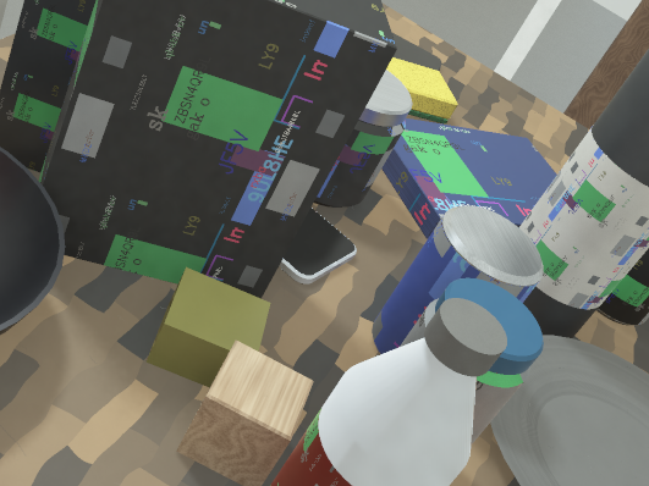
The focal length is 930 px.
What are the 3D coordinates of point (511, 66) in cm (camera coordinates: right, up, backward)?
(43.5, 41.1, -217.2)

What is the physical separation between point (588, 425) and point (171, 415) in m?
0.318

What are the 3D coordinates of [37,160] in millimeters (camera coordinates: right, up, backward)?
(-191, 55, -622)

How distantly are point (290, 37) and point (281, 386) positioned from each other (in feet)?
0.615

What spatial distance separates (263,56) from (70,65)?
14.6 cm

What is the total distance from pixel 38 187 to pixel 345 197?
0.276 metres

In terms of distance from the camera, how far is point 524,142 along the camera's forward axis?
0.955m

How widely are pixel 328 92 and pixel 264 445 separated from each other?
19.6 centimetres

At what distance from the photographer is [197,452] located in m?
0.498

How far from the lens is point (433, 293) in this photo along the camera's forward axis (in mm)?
591

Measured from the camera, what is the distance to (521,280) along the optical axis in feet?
1.887

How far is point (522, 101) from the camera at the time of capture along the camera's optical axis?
3.627 feet

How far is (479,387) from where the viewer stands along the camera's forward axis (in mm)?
489

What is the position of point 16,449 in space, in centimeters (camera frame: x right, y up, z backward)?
(-15.2, -10.3, -46.2)

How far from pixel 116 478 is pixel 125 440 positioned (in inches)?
0.98

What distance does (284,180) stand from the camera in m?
0.558

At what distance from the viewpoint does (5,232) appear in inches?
21.01

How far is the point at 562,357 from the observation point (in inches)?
27.91
